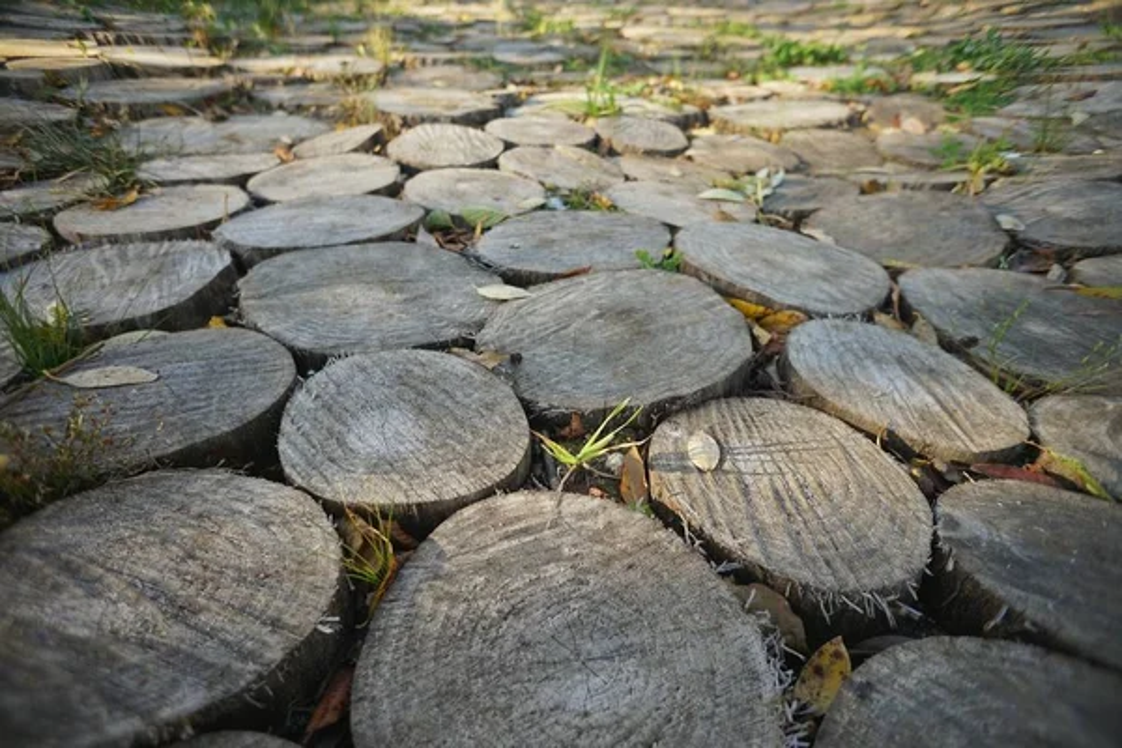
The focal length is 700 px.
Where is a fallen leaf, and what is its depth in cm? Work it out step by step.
Pixel: (109, 376)
Endpoints: (57, 380), (158, 374)
Size in pixels = √((158 - 57)² + (380 - 374)²) = 101 px
Actual size ≈ 7.4 cm
Depth = focal length × actual size / size in pixels = 700 × 7.4 / 101 = 51.3 cm
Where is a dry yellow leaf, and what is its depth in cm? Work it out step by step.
Pixel: (823, 676)
Endpoints: (808, 704), (840, 638)
Size in pixels = √((840 - 808)² + (704 - 638)²) = 73 px
Actual size ≈ 4.1 cm
Depth = focal length × actual size / size in pixels = 700 × 4.1 / 73 = 39.3 cm
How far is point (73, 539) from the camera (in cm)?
39.8
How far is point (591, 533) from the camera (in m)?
0.430
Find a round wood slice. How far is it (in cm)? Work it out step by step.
Pixel: (621, 343)
Endpoints: (475, 343), (750, 341)
Size in pixels = √((750 - 475)² + (343 - 341)²) = 275 px
Actual size ≈ 22.9 cm
Depth = focal length × actual size / size in pixels = 700 × 22.9 / 275 = 58.3 cm
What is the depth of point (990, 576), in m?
0.402
